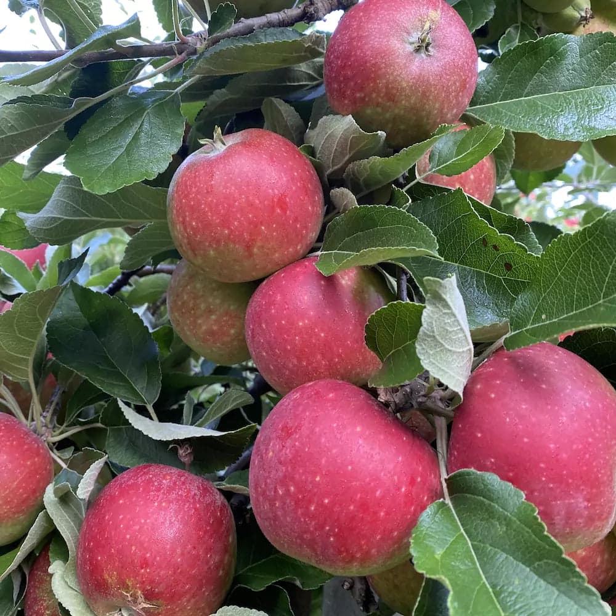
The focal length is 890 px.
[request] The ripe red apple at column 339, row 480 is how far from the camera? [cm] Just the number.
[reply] 32.4
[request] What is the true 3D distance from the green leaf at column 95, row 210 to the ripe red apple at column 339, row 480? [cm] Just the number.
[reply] 20.0
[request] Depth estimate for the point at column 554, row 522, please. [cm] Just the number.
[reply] 32.4
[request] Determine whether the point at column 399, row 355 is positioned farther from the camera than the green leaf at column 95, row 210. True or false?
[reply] false
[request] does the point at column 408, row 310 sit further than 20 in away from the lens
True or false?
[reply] false
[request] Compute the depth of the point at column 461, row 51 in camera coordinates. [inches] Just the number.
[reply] 15.3
